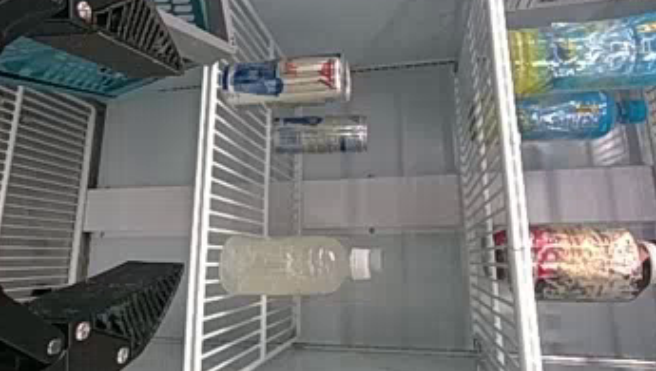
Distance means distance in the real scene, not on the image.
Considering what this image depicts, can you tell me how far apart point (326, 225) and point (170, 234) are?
1.008 feet

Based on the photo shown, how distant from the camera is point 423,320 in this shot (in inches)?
26.51

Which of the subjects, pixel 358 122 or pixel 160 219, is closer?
pixel 358 122

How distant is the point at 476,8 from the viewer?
471 mm

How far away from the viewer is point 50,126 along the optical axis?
2.479ft

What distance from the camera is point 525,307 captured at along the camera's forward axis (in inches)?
12.47

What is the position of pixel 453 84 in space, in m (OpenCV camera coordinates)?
(0.215, -0.174, 0.704)

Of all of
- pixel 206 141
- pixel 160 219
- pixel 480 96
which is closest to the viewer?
pixel 206 141

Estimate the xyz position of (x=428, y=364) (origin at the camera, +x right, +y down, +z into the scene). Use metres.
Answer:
(0.136, 0.241, 0.568)

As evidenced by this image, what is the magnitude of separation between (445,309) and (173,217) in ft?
1.670

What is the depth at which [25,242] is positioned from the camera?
71.3 centimetres

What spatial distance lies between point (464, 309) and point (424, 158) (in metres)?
0.252

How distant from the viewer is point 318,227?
716 mm

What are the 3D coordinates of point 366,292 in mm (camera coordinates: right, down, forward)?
(63, 177, 699)

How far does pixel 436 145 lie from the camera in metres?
0.715

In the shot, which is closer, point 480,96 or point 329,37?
point 480,96

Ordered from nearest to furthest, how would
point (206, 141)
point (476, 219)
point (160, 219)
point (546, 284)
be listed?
1. point (546, 284)
2. point (206, 141)
3. point (476, 219)
4. point (160, 219)

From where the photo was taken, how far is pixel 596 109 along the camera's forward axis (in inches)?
19.75

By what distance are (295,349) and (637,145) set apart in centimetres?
63.5

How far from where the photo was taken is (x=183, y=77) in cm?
77.7

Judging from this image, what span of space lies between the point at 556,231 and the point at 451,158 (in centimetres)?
36.1

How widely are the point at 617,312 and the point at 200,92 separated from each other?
0.817m

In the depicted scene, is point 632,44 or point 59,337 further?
point 632,44
